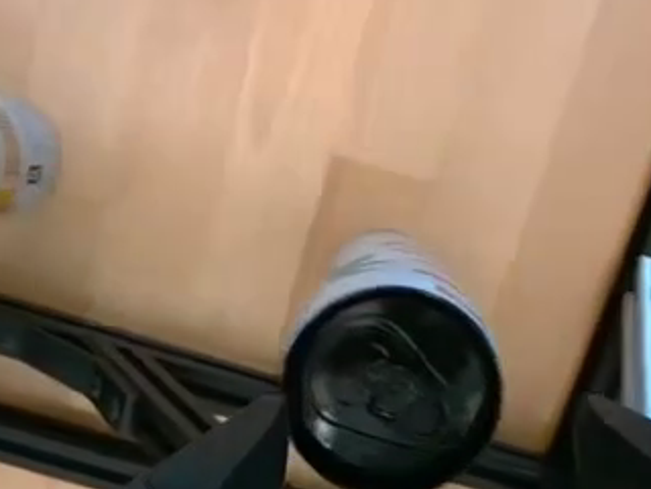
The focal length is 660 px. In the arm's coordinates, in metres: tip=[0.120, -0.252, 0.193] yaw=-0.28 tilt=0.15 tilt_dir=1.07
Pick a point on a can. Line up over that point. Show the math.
Can: pixel (391, 392)
Where the gripper would land: (404, 352)
Error right in the picture ≈ -0.004 m
Error up in the picture ≈ -0.009 m
Picture right, in the arm's axes = (cos(yaw), sin(yaw)) = (cos(-0.28), sin(-0.28)) = (0.961, -0.276)
Picture up, in the arm's axes = (-sin(yaw), cos(yaw)) = (0.276, 0.961)
Move = error right × picture right + error up × picture up = -0.004 × (0.961, -0.276) + (-0.009) × (0.276, 0.961) = (-0.006, -0.008) m
New position = tip + move = (0.120, -0.252) + (-0.006, -0.008) = (0.114, -0.260) m
Distance to move = √((-0.006)² + (-0.008)²) = 0.010 m
Lined up already (within 0.02 m)? 0.010 < 0.02, so yes
